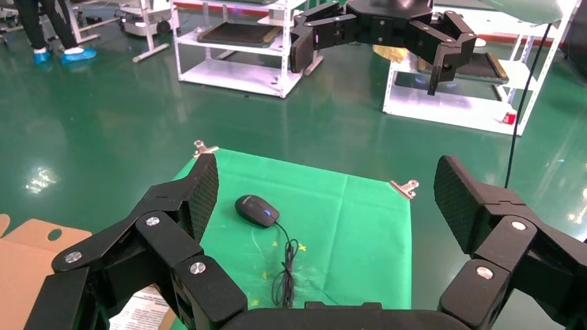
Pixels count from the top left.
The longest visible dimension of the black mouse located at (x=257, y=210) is 4.0 inches.
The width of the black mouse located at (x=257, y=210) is 2.3 inches.
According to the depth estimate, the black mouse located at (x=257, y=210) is 29.4 inches from the camera.
